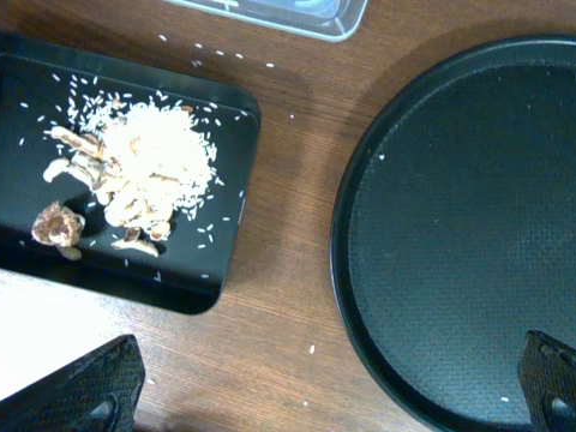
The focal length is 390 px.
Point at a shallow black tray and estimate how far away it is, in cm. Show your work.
Pixel: (4, 65)
Endpoints: (58, 280), (110, 58)
Size in the image = √((110 - 58)² + (280 - 58)²) = 228 px
Physical size ≈ 19.5 cm
Distance from the camera = focal length · physical size / size in the image = 390 · 19.5 / 228 = 33.4 cm
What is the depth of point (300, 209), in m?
0.35
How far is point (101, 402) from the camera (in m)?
0.08
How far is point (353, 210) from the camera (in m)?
0.35
